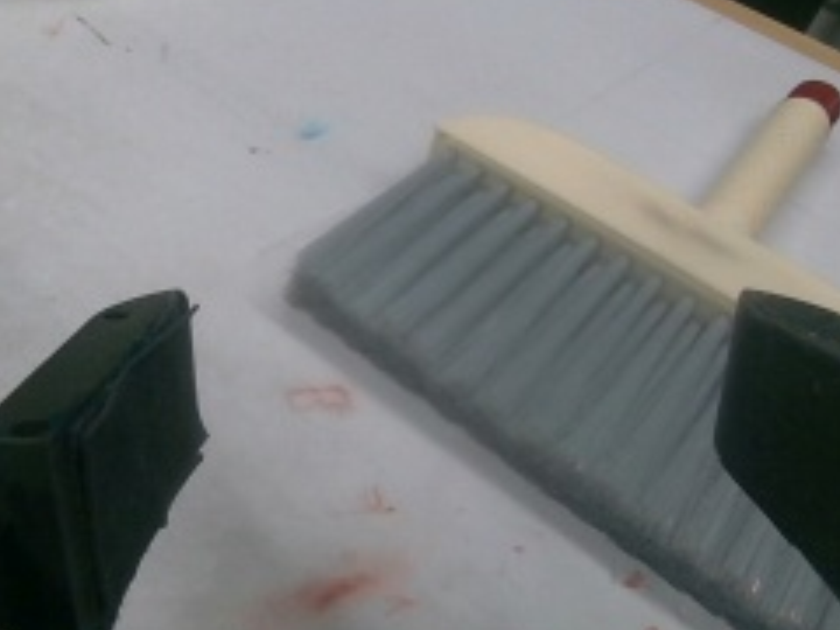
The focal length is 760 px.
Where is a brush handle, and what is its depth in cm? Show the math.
Location: (757, 180)
Endpoints: (752, 138), (800, 173)
Span in pixels = √((800 - 752)² + (173 - 138)²) = 59 px
Actual span ≈ 2.0 cm
Depth = focal length · actual span / span in pixels = 760 · 2.0 / 59 = 25.8 cm
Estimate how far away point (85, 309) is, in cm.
17.4
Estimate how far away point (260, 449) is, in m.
0.159
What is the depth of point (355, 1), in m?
0.317
